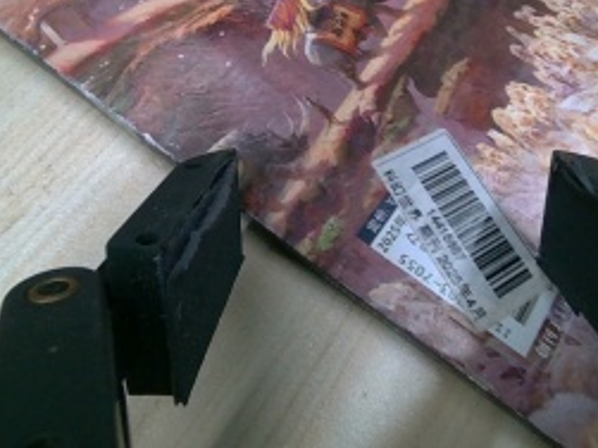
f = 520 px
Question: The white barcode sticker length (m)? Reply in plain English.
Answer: 0.040 m.

